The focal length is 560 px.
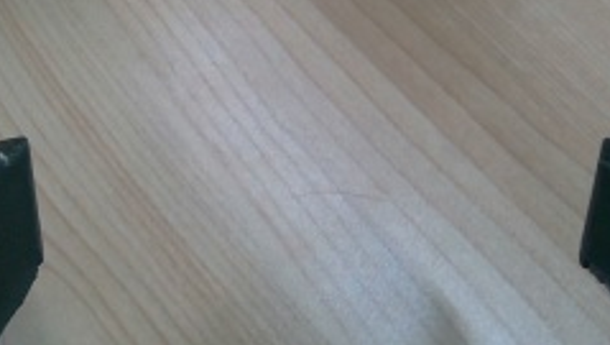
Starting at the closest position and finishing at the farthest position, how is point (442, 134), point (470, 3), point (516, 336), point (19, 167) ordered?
1. point (19, 167)
2. point (516, 336)
3. point (442, 134)
4. point (470, 3)

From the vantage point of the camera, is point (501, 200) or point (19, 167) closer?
point (19, 167)

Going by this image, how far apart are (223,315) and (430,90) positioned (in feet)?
0.279

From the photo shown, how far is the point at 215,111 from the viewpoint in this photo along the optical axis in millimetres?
155

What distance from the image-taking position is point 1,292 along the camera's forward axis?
7.4cm

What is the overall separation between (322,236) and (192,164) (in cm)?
3.9

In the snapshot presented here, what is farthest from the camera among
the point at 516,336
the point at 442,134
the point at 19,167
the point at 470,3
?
the point at 470,3

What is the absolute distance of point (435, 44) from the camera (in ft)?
0.556

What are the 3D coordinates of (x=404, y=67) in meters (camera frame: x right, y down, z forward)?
(0.029, -0.031, 0.165)

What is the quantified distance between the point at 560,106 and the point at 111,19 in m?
0.136

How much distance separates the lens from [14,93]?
15.3 cm

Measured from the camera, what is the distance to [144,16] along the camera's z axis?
0.168 metres

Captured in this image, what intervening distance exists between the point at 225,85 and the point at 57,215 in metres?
0.058

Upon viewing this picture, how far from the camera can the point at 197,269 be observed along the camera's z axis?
0.447 ft

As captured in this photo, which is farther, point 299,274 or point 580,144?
point 580,144

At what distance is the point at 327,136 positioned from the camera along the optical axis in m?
0.154

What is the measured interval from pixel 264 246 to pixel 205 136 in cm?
3.5

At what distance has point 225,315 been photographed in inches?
5.20

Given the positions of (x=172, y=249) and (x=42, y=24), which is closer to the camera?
(x=172, y=249)

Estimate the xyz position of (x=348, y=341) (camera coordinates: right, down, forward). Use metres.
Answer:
(0.009, 0.038, 0.132)

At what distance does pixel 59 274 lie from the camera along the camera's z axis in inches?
5.24

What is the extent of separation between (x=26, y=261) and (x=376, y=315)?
82 mm

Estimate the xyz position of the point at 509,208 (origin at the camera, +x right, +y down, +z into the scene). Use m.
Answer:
(0.052, 0.009, 0.148)
